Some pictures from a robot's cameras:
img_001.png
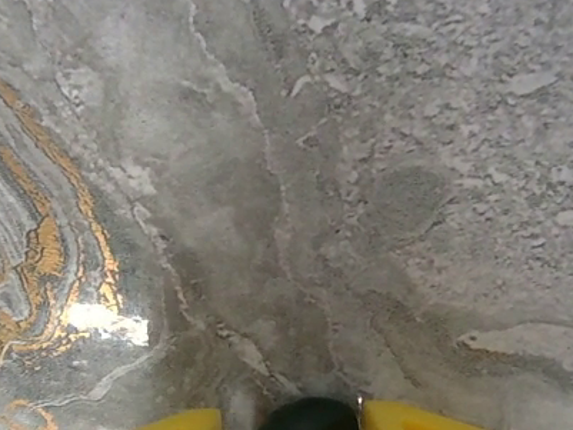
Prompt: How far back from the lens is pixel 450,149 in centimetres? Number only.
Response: 7.9

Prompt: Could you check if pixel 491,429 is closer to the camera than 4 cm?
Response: No

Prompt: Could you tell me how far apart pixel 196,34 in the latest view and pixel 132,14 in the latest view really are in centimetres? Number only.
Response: 0.9

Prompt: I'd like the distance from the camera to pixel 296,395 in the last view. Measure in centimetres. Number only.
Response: 9.3

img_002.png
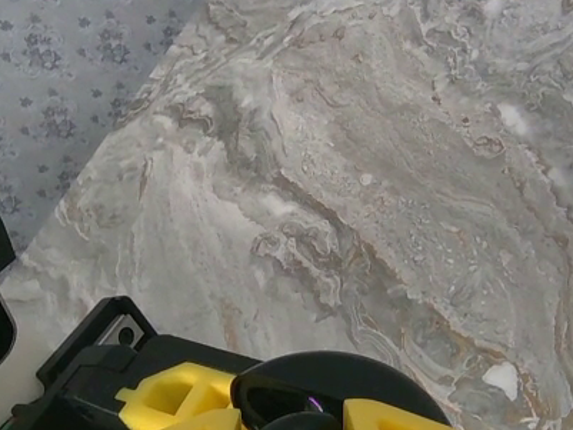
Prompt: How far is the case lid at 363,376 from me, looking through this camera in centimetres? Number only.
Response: 10.3

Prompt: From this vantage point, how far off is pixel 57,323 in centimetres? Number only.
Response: 56.8

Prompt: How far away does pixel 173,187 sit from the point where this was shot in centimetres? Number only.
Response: 55.9

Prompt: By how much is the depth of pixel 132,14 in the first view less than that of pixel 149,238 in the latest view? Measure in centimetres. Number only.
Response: 46.9

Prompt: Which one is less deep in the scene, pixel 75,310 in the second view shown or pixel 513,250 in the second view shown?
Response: pixel 513,250 in the second view shown

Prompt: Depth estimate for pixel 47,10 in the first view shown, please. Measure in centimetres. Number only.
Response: 7.9

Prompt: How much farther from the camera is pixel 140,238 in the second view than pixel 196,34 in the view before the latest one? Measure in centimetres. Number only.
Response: 47.6

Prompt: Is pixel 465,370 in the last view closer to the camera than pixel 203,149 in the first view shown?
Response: No

